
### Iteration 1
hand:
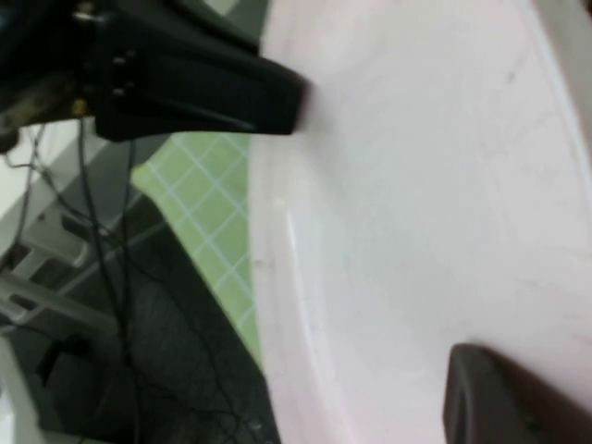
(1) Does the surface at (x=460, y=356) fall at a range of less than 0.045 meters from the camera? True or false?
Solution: False.
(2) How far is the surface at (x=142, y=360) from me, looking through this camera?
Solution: 1.50 meters.

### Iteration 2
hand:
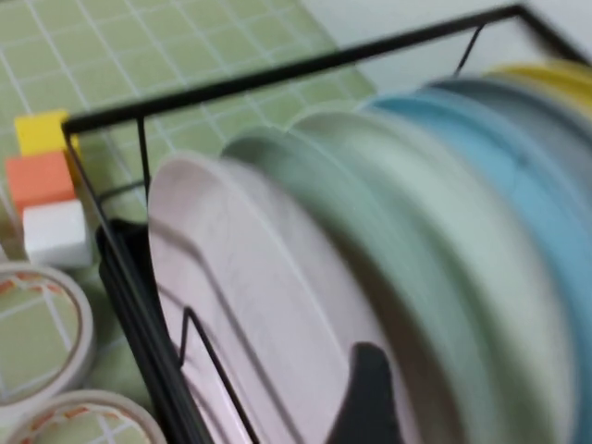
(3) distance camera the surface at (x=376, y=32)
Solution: 0.46 meters.
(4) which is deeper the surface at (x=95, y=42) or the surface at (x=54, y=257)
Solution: The surface at (x=95, y=42).
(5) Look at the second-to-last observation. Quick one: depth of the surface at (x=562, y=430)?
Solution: 0.10 meters.
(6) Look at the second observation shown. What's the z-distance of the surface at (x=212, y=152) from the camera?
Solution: 0.38 meters.
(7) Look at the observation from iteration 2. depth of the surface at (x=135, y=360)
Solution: 0.30 meters.
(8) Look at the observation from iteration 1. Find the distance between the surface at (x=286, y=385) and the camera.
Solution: 0.23 meters.
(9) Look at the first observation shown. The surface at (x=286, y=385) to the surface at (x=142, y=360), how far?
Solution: 1.36 meters.
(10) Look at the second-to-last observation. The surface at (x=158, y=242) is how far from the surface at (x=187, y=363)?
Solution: 0.40 meters.
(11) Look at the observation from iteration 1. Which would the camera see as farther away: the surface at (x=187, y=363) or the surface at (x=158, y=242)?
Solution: The surface at (x=158, y=242).
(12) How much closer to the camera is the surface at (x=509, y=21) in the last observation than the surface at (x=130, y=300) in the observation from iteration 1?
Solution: 1.24 meters.
